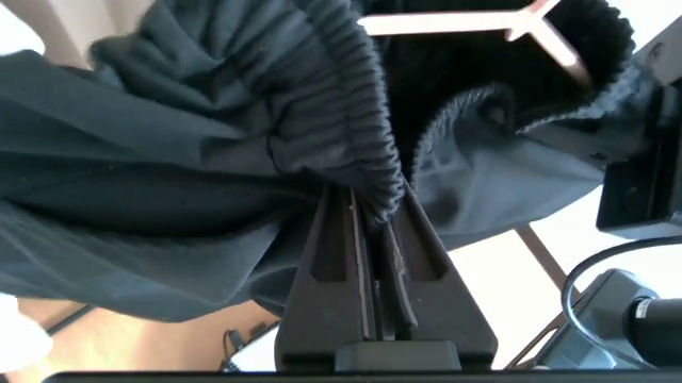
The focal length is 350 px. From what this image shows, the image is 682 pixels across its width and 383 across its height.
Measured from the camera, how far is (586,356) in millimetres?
392

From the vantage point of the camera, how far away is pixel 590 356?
0.392m

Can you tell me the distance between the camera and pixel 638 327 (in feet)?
1.303

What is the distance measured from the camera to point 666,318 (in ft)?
1.241

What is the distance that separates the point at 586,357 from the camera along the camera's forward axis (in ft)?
1.284
